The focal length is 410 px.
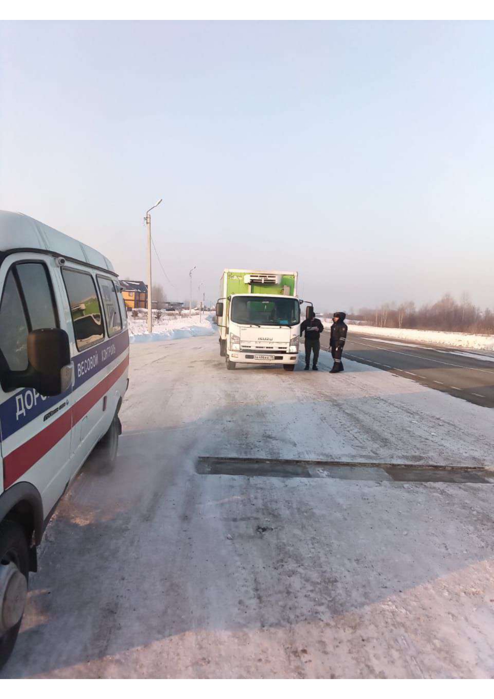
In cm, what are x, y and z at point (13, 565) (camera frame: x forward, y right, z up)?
(216, -124, -114)

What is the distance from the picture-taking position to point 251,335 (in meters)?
11.7

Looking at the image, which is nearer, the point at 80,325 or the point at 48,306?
the point at 48,306

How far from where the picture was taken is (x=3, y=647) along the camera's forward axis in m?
2.13

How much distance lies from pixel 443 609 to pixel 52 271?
3.49m

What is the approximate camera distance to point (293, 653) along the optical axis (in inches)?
90.3

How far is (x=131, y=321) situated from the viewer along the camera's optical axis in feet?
142

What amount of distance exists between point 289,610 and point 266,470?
222cm

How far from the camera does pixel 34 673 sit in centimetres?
213

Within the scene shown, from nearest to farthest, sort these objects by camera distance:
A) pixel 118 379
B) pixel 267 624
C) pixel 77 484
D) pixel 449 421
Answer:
pixel 267 624 → pixel 77 484 → pixel 118 379 → pixel 449 421

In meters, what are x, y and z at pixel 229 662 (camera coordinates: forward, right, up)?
(2.22, -0.09, -1.70)

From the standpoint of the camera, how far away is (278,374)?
1244cm

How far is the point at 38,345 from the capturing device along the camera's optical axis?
6.85ft

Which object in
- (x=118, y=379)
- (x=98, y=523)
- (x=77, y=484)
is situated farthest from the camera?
(x=118, y=379)

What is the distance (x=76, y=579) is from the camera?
287cm

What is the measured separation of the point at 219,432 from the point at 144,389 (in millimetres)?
3706

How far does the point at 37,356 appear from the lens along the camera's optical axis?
2.09 meters

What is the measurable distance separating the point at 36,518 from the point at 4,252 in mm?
1532

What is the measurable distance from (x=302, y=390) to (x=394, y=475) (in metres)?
5.03

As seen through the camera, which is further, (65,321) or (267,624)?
(65,321)

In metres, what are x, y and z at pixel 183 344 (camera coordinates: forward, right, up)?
(21.75, -3.41, 0.25)

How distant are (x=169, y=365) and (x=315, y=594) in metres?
11.2

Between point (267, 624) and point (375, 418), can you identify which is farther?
point (375, 418)
